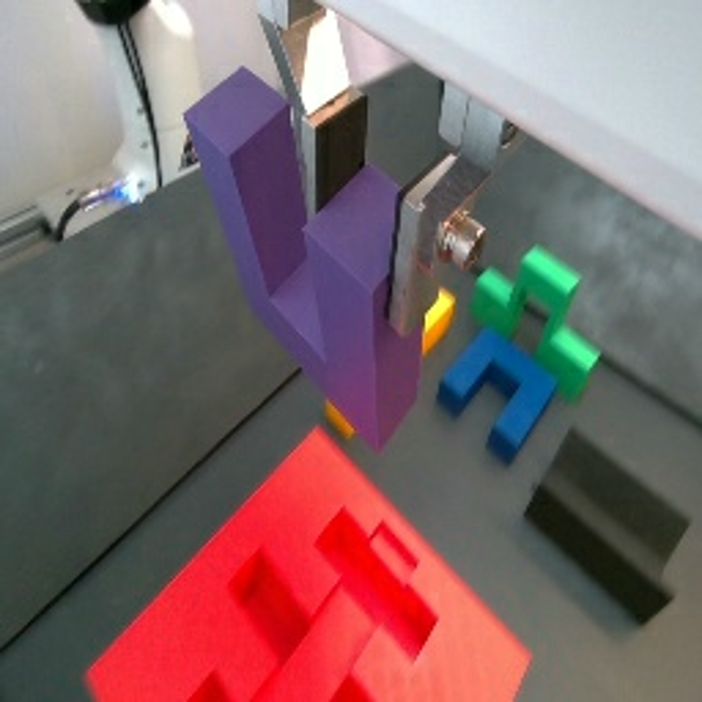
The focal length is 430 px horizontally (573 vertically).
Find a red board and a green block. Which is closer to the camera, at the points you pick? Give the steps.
Red board: pixel (316, 590), depth ≈ 33.9 cm
Green block: pixel (494, 305), depth ≈ 56.4 cm
Compare the depths: 33.9 < 56.4
Closer: red board
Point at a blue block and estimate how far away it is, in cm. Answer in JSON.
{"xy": [494, 360], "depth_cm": 51.7}
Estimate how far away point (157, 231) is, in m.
0.436
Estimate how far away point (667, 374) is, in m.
0.526
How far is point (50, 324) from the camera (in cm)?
38.1
